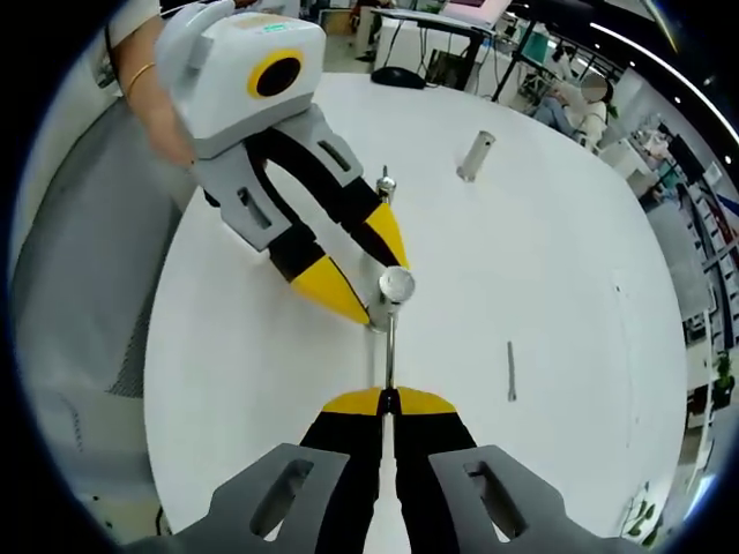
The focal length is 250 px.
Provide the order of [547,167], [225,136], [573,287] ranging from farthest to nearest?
[547,167] → [573,287] → [225,136]

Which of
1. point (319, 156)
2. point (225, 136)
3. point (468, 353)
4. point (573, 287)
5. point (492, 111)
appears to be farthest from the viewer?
point (492, 111)

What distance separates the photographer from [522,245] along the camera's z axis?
0.24 metres

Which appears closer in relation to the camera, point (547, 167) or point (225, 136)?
point (225, 136)

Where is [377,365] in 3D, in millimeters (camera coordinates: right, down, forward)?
(-4, 59, 166)

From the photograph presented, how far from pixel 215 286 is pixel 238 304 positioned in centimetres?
2.9

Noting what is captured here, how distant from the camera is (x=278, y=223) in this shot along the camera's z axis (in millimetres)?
110

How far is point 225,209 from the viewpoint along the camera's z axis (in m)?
0.10

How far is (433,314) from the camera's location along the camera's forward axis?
18.8 centimetres

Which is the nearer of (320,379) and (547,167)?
(320,379)

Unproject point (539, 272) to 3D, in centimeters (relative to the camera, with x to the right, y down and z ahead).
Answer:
(17.0, -0.9, 22.6)

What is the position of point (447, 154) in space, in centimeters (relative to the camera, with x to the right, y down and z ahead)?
(8.4, -16.5, 28.1)

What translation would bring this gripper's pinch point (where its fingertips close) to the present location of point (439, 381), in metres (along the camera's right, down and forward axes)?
(0.038, 0.012, 0.042)

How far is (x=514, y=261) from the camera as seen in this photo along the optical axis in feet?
0.74

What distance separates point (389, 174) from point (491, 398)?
236 mm

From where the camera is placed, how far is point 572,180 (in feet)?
1.13

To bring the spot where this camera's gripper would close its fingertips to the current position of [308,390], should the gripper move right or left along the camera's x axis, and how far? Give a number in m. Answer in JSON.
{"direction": "left", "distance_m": 0.055}

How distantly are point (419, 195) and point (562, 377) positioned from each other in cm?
23.9

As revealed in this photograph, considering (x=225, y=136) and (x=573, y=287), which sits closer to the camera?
(x=225, y=136)

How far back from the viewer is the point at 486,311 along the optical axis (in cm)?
19.7

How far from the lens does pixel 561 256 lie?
0.799 ft

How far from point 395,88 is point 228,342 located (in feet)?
1.58

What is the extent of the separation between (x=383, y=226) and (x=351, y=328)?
0.253ft

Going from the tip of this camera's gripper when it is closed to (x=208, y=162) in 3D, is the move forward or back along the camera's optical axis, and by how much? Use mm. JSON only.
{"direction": "back", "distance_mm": 36}

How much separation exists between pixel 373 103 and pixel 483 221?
0.865ft

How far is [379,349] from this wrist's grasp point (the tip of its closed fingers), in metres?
0.05

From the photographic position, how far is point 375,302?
0.481 feet
